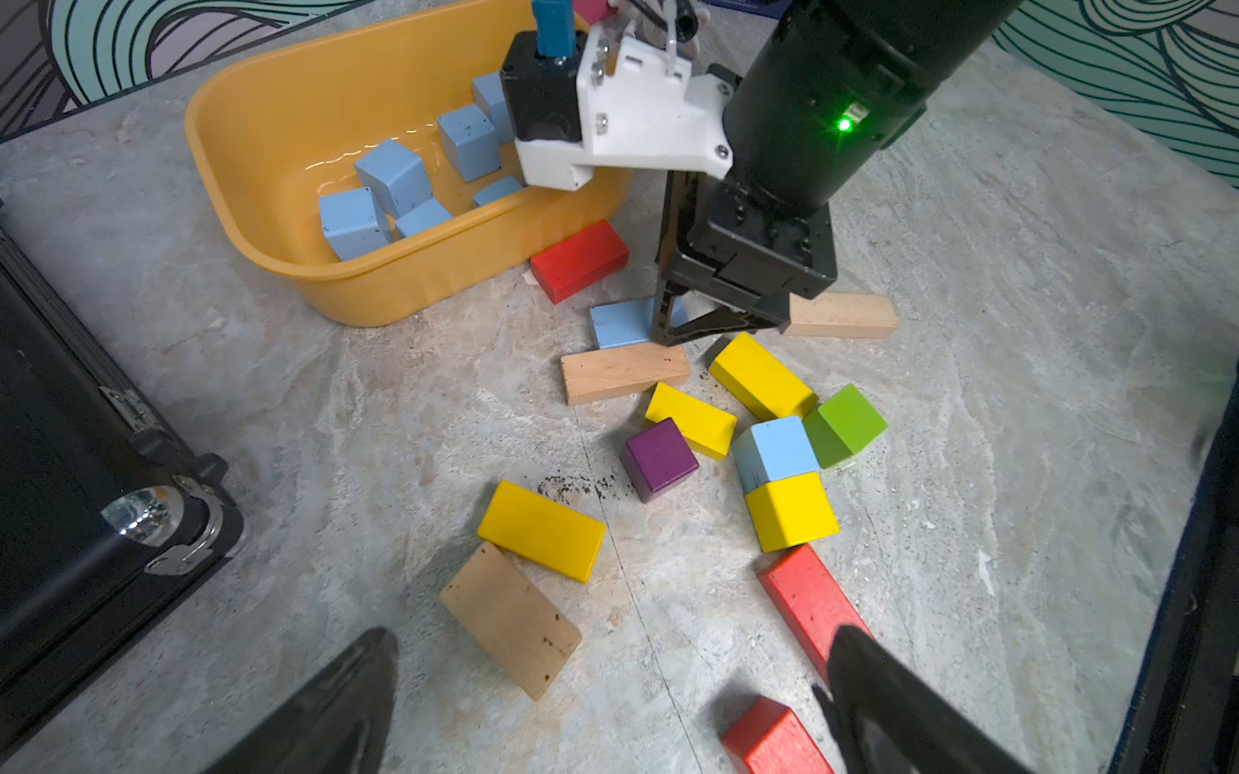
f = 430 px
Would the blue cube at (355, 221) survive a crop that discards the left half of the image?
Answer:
no
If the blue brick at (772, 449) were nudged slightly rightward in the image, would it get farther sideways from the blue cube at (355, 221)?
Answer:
yes
